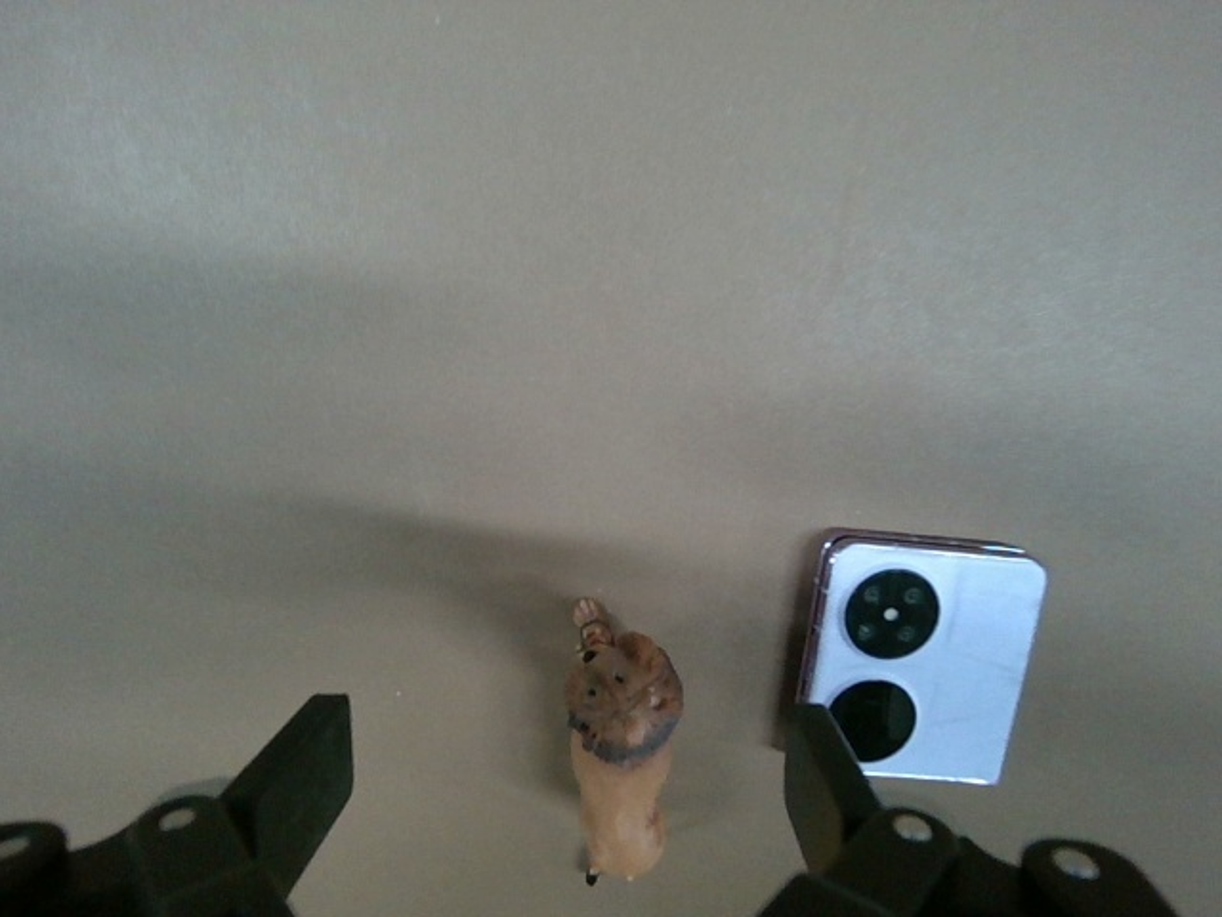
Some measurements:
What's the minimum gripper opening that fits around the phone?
From the image, the width of the phone is estimated at 7 centimeters.

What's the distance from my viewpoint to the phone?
The scene depth at the phone is 24 centimeters.

